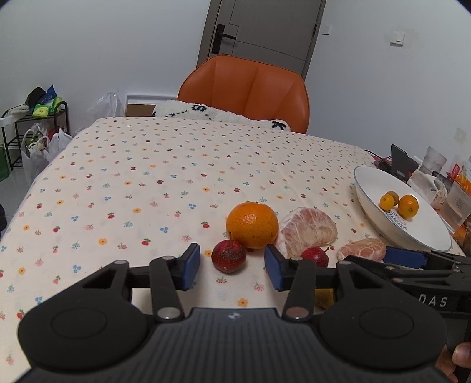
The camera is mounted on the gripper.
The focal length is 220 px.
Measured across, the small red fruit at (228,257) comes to 26 millimeters.
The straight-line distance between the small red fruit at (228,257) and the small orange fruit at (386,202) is 270 millimeters.
